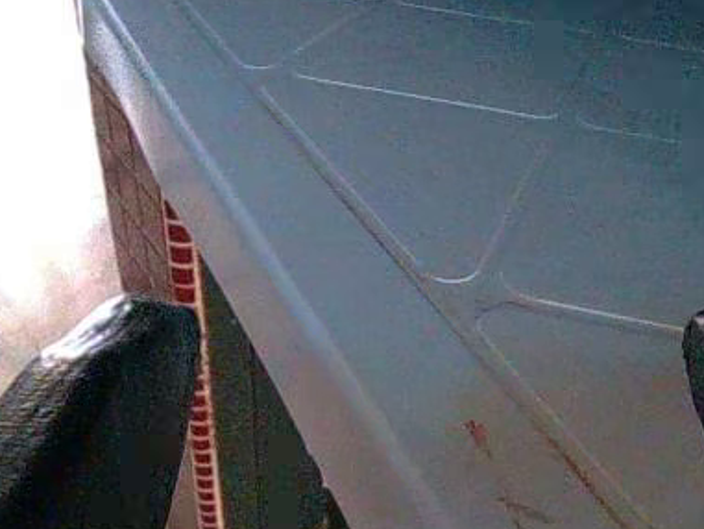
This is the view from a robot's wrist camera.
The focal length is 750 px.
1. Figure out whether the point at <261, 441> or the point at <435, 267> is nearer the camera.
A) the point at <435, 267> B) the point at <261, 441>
A
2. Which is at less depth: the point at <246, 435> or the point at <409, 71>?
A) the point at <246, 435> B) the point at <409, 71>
B
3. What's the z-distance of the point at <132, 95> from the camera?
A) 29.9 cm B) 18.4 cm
A
